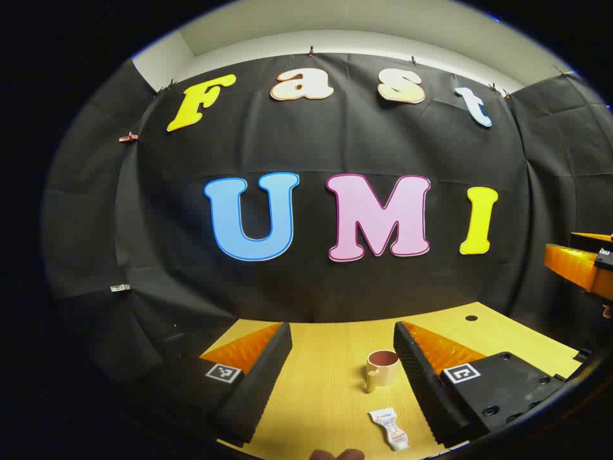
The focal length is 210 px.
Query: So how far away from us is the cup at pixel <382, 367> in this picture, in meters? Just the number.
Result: 0.336
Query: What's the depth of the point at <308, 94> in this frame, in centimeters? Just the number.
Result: 63.8
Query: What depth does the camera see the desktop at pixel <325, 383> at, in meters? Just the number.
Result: 0.391
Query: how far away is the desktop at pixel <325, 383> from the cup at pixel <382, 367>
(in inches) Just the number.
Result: 6.8
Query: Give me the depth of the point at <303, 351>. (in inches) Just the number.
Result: 22.2
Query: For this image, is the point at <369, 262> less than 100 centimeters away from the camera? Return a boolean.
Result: true
